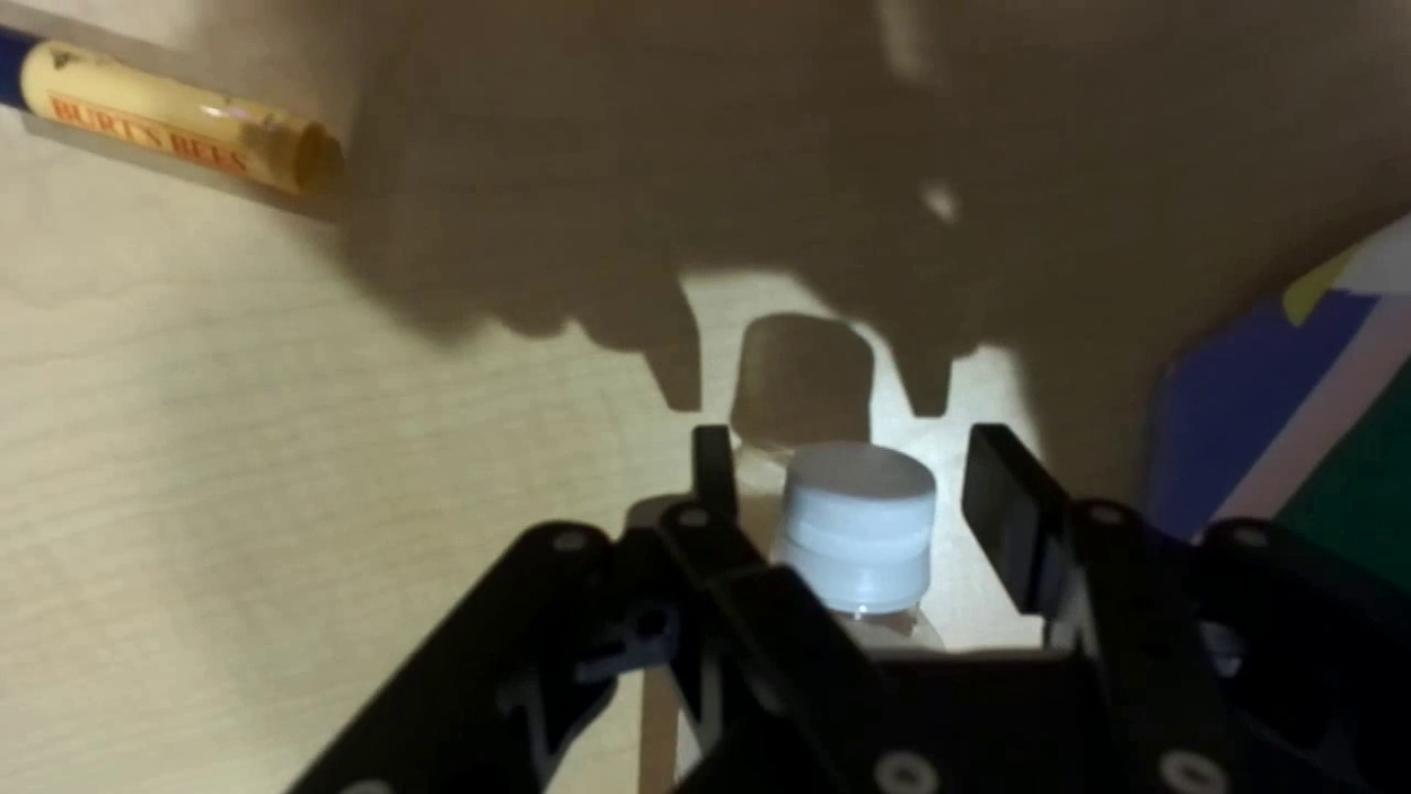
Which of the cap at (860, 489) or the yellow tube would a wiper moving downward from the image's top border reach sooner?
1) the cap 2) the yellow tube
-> 2
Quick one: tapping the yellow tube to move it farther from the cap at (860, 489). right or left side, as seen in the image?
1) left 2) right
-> 2
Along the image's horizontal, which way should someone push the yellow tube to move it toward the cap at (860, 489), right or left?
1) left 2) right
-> 2
